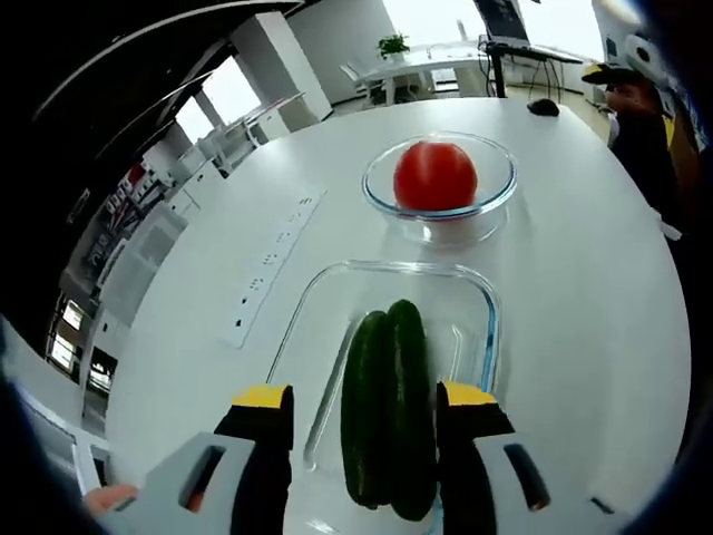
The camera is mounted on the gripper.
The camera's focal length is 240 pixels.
| camera range to point 206,281 (mm) | 383 |
| range to point 266,154 (mm) | 730 |
| closer to camera (point 396,98 vs point 560,339) | point 560,339 |
| point 508,360 z-depth (mm) | 157 |
| distance from point 508,360 to point 206,281 (mm) | 483 |
